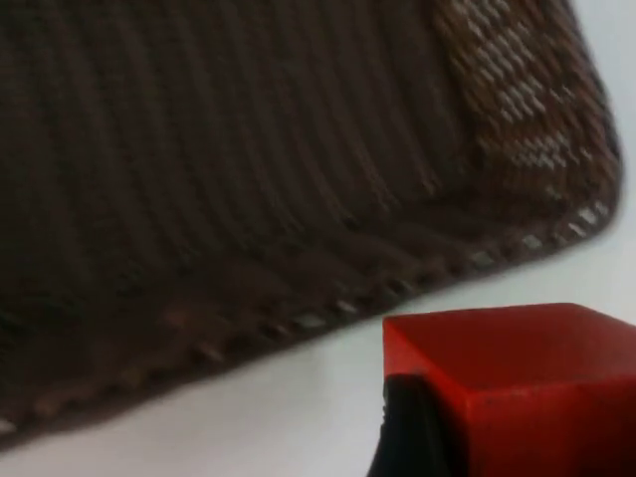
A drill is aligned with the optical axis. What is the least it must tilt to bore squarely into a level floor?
19°
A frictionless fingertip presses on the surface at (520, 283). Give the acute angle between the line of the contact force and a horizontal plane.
90°
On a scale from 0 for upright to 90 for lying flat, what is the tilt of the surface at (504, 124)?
19°
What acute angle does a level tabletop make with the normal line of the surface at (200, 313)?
29°
